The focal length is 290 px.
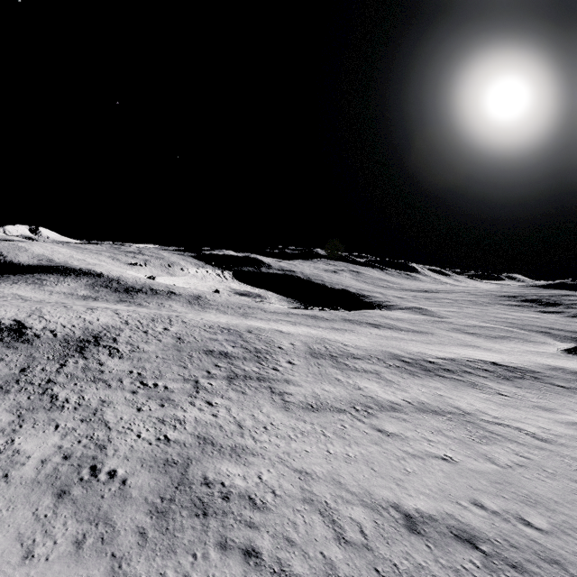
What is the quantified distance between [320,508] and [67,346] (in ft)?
105

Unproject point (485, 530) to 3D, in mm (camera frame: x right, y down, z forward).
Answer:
(7810, 9597, 11438)

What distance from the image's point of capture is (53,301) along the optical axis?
63938 mm

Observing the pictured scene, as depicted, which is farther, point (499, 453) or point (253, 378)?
point (253, 378)

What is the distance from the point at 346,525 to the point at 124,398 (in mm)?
18328

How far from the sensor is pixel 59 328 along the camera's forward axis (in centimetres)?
3603

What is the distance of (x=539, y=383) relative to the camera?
112ft

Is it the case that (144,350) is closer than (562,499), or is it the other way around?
(562,499)

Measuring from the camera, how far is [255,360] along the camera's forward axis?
33875mm

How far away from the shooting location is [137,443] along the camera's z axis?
16766 mm

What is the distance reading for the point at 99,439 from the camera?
1692cm

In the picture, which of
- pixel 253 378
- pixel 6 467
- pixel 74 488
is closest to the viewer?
pixel 74 488

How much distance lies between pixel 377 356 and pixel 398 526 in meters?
29.6

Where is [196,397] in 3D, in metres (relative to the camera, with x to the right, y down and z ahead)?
(-7.49, 8.80, 23.38)

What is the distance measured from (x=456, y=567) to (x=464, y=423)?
14702 millimetres

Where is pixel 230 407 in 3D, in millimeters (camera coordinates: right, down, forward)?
(-4472, 9118, 22188)

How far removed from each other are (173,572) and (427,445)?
15354mm

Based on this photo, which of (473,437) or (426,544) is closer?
(426,544)

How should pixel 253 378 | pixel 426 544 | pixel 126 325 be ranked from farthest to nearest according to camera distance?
pixel 126 325
pixel 253 378
pixel 426 544

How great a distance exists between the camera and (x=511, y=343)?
70.1m

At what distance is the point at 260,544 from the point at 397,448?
1057 centimetres

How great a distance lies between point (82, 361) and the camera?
93.3ft

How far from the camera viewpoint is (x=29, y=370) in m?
25.4
